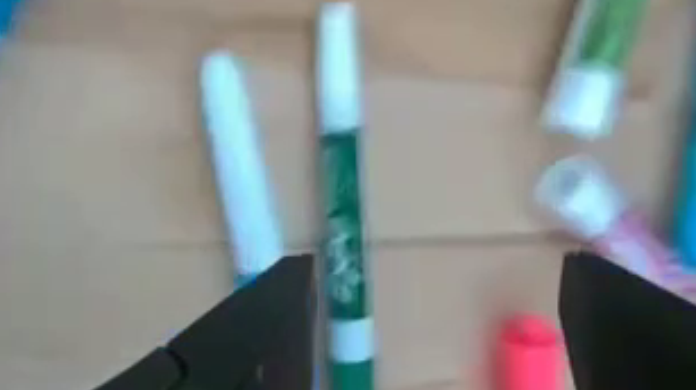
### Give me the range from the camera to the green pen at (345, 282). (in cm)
~18.9 centimeters

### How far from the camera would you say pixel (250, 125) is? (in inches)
~6.8 inches

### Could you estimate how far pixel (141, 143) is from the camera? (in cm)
~16.7 centimeters

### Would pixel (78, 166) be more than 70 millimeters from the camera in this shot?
yep

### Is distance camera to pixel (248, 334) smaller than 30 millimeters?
nope

